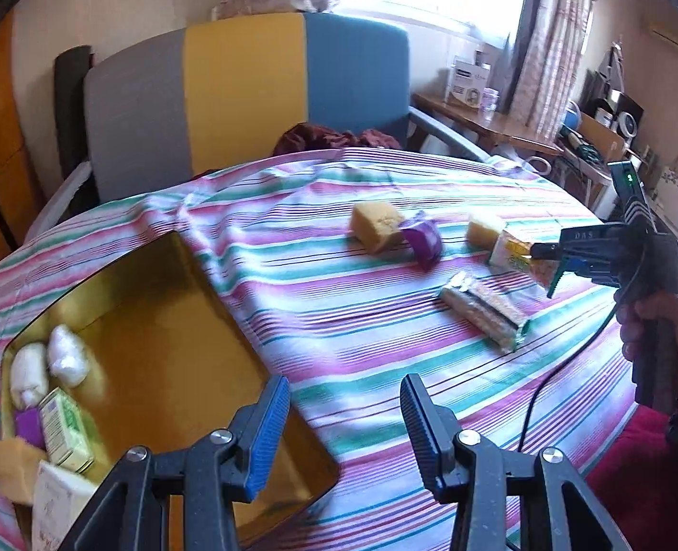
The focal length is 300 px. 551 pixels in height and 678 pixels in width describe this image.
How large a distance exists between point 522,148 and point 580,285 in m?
0.836

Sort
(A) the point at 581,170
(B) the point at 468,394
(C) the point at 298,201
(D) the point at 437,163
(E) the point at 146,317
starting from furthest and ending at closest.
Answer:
(A) the point at 581,170 → (D) the point at 437,163 → (C) the point at 298,201 → (E) the point at 146,317 → (B) the point at 468,394

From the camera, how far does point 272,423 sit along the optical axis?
8.8 centimetres

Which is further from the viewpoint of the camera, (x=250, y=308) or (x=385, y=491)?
(x=250, y=308)

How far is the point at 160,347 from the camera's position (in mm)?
237

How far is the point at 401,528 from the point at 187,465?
17.0 cm

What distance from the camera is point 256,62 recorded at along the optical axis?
0.700 meters

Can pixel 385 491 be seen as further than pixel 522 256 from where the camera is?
No

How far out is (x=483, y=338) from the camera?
26.9cm

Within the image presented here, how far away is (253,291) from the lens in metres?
0.268

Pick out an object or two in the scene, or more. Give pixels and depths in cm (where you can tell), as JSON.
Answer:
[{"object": "sponge", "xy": [9, 461]}, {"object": "purple pouch", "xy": [28, 423]}, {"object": "gold tin box", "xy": [167, 343], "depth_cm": 24.0}, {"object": "white carton", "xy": [57, 500]}, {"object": "green carton", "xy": [66, 421]}]

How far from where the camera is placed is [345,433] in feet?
0.631

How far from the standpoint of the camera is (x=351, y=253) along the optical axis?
342mm

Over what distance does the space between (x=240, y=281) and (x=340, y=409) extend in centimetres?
15.6

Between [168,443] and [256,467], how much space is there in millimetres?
175

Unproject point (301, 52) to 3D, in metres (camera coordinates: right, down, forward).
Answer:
(-0.118, -0.701, 0.720)

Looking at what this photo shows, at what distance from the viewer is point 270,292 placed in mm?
276

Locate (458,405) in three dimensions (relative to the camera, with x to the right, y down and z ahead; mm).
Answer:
(101, 107, 215)
